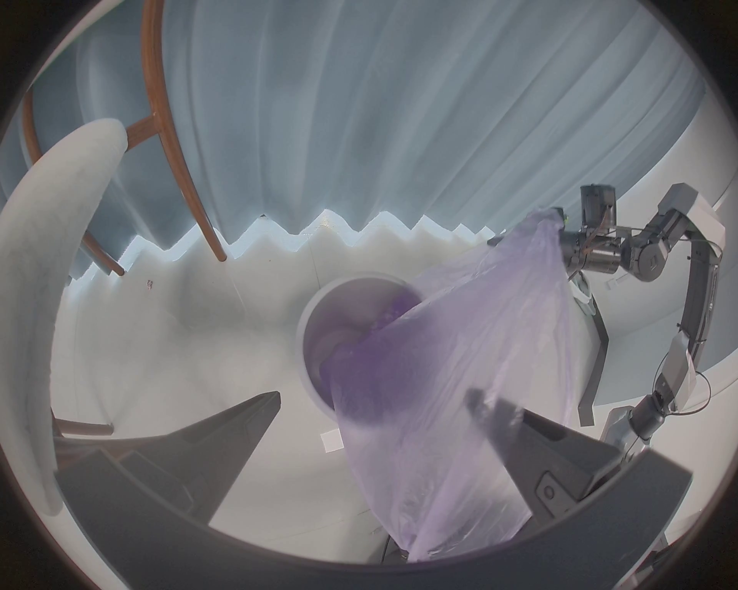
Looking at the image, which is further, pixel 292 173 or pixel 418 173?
pixel 418 173

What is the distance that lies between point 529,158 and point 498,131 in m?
0.192

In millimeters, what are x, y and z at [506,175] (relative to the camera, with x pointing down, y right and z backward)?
(-418, 481, -540)

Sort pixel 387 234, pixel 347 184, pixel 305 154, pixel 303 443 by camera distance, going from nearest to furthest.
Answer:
pixel 305 154 → pixel 303 443 → pixel 347 184 → pixel 387 234

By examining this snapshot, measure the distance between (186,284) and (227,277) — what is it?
11.9cm

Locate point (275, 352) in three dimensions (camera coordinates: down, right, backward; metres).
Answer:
(0.132, -0.217, -0.432)

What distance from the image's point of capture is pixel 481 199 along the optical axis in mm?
661

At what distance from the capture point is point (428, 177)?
58.0 centimetres

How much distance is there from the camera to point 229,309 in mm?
433

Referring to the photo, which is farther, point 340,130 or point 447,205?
point 447,205

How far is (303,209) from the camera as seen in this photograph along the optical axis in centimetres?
47.2

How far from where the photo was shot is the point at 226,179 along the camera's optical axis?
1.069ft

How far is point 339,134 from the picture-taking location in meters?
0.358

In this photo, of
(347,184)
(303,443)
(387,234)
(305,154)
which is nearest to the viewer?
(305,154)

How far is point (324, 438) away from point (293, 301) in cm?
35.4

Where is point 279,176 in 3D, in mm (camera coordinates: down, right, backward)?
(-272, -202, -390)

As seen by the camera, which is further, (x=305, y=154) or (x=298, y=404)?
(x=298, y=404)

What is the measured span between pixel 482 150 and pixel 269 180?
22.88 inches

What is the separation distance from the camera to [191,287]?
414 millimetres

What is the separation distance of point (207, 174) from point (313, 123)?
0.221 m

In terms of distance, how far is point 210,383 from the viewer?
352 mm

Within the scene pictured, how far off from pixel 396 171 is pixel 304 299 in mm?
418

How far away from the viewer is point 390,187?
1.752 feet
